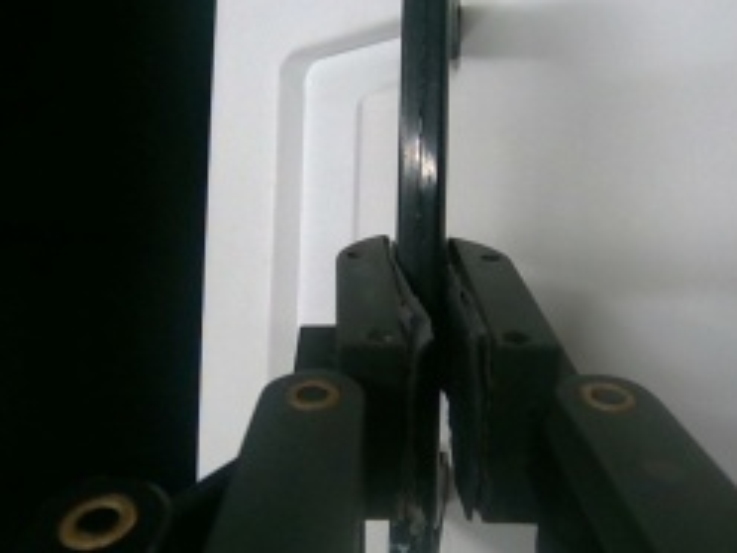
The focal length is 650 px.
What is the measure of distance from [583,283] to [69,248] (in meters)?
0.900

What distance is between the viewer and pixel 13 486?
91.8 centimetres

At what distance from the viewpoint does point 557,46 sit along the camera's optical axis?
0.787 feet

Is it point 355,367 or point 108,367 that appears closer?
point 355,367

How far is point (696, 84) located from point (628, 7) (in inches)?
1.48

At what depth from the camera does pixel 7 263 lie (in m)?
0.908

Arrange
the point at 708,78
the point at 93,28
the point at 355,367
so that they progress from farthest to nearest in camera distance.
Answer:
the point at 93,28 → the point at 708,78 → the point at 355,367

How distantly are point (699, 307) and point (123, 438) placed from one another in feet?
2.879

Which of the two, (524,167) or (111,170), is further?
(111,170)

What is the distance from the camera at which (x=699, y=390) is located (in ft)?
0.701

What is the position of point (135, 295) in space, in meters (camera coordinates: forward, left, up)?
(0.898, 0.326, -0.026)

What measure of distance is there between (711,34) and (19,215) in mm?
916

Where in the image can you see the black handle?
(420, 153)

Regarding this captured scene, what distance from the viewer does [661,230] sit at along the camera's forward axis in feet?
0.725

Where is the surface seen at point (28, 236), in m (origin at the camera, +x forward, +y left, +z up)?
(0.915, 0.488, 0.058)

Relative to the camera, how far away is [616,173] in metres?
0.228

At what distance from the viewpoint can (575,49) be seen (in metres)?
0.236

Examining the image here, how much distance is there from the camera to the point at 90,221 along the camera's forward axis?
0.949 meters
